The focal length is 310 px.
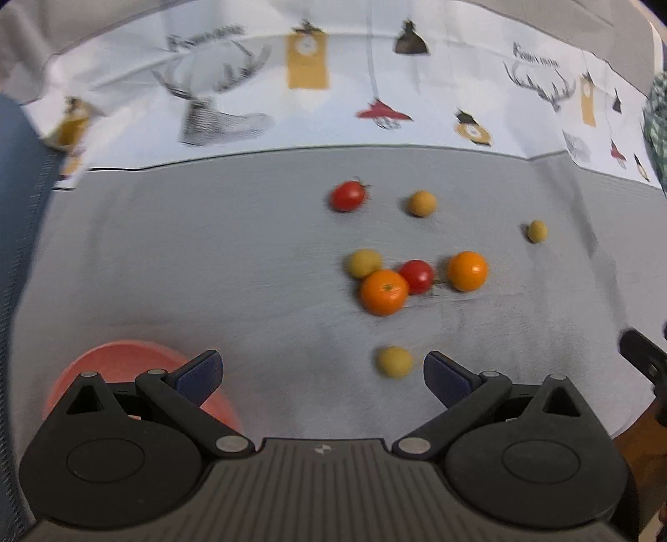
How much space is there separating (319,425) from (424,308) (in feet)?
0.44

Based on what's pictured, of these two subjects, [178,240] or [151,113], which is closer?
[178,240]

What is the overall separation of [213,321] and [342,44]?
42.7 cm

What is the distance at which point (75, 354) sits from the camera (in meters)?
0.21

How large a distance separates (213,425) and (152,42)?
0.51 metres

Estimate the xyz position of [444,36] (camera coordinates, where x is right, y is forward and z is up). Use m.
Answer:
(0.195, 0.365, 0.402)

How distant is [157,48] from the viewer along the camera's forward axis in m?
0.31

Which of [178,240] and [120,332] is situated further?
[178,240]

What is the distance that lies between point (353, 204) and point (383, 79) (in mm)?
260

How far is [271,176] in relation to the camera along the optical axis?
1.062 feet

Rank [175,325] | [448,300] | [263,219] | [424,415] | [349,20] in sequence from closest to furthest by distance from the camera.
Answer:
1. [424,415]
2. [175,325]
3. [448,300]
4. [263,219]
5. [349,20]

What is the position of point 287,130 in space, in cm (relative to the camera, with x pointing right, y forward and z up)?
(-4.8, 35.6, 18.8)

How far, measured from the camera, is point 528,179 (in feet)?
1.15

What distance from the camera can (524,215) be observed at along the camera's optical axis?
1.061 ft

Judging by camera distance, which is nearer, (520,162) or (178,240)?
(178,240)

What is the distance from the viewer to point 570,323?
263 millimetres

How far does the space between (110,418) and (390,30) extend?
1.793ft

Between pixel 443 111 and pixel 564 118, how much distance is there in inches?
11.72

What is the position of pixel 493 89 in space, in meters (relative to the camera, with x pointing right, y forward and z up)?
(0.294, 0.410, 0.334)

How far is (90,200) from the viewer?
0.29m

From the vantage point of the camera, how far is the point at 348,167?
1.099 ft

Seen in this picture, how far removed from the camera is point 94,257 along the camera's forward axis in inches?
10.34

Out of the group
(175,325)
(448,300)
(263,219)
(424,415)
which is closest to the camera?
(424,415)
